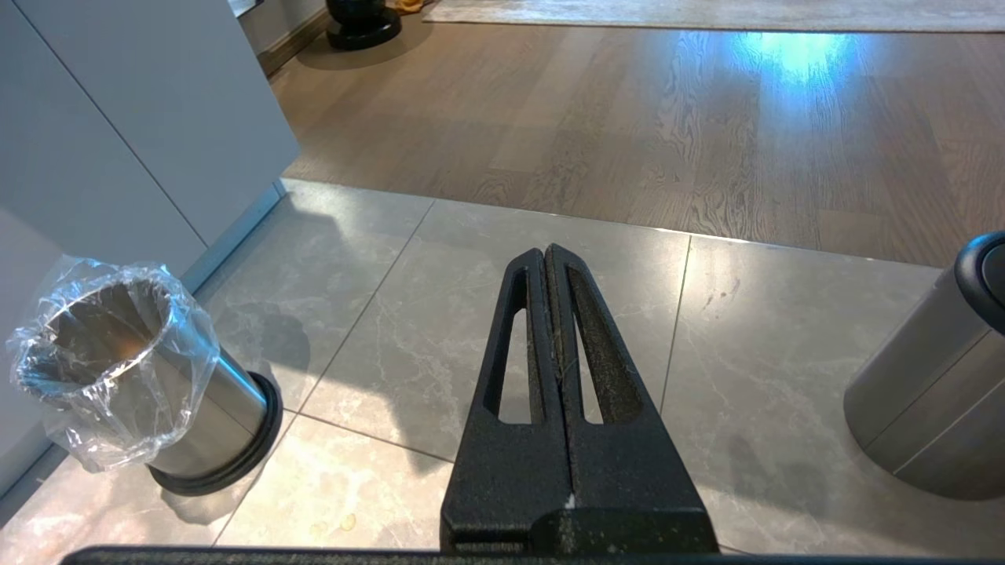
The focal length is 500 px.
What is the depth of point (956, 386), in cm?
57.5
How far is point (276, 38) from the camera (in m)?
1.79
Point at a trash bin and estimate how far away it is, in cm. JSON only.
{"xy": [155, 402], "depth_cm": 63.3}
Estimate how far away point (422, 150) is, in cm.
133.0
